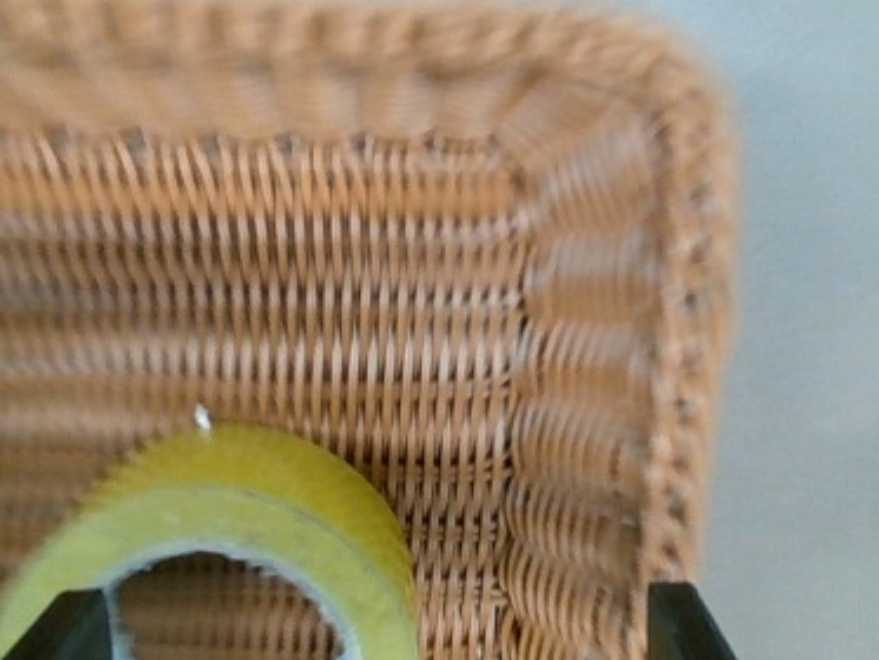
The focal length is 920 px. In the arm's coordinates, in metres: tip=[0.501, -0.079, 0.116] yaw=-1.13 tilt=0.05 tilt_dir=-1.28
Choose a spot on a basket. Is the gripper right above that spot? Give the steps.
Basket: pixel (682, 196)
Where the gripper would land: (380, 432)
Gap right in the picture ~ 0.068 m
Gap up in the picture ~ 0.070 m
Picture right, in the arm's axes = (cos(yaw), sin(yaw)) = (cos(-1.13), sin(-1.13)) = (0.427, -0.904)
Picture up, in the arm's axes = (-sin(yaw), cos(yaw)) = (0.904, 0.427)
Move = gap right * picture right + gap up * picture up = 0.068 * (0.427, -0.904) + 0.070 * (0.904, 0.427) = (0.092, -0.032) m
Target = tip + move = (0.501, -0.079) + (0.092, -0.032) = (0.593, -0.111) m
Distance to move = sqrt(0.092**2 + (-0.032)**2) = 0.097 m
Lined up (within 0.02 m)? 0.097 >= 0.02, so no
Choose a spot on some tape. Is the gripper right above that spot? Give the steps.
Tape: pixel (295, 515)
Where the gripper would land: (380, 432)
Gap right in the picture ~ -0.020 m
Gap up in the picture ~ -0.006 m
Picture right, in the arm's axes = (cos(yaw), sin(yaw)) = (cos(-1.13), sin(-1.13)) = (0.427, -0.904)
Picture up, in the arm's axes = (-sin(yaw), cos(yaw)) = (0.904, 0.427)
Move = gap right * picture right + gap up * picture up = -0.020 * (0.427, -0.904) + (-0.006) * (0.904, 0.427) = (-0.014, 0.016) m
Target = tip + move = (0.501, -0.079) + (-0.014, 0.016) = (0.487, -0.063) m
Distance to move = sqrt((-0.014)**2 + 0.016**2) = 0.021 m
Lined up (within 0.02 m)? 0.021 >= 0.02, so no
